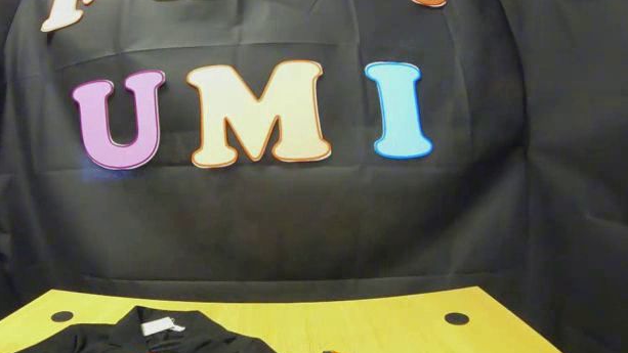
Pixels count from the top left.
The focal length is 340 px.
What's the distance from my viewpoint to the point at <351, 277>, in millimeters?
908 millimeters

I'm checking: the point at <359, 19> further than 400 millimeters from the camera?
yes

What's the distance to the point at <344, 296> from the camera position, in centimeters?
91 centimeters

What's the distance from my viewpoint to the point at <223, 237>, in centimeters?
86 centimeters

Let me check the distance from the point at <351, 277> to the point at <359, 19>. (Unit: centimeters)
86 centimeters

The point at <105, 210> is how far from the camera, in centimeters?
82 centimeters

